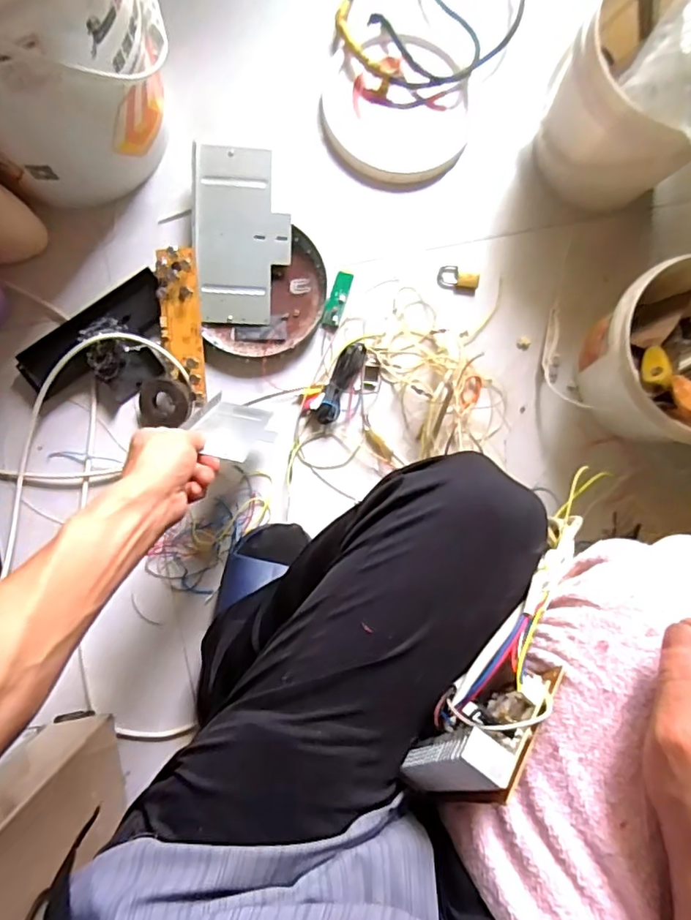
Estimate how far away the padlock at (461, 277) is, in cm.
80.7
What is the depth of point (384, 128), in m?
0.783
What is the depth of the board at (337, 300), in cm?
78.6
